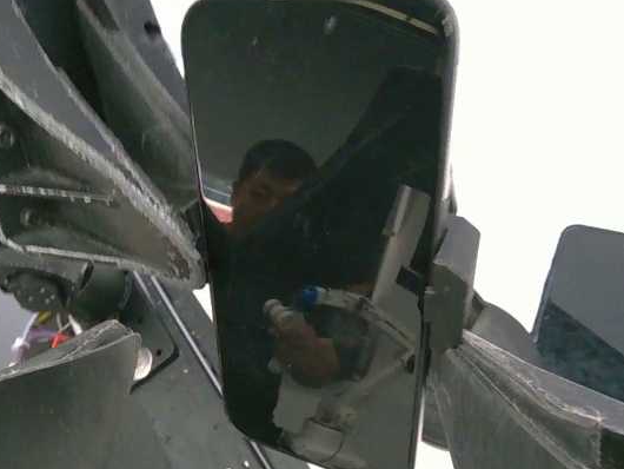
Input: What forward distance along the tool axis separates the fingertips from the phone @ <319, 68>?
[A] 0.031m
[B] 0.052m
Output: [A]
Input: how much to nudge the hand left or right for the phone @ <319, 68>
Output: 0.010m right
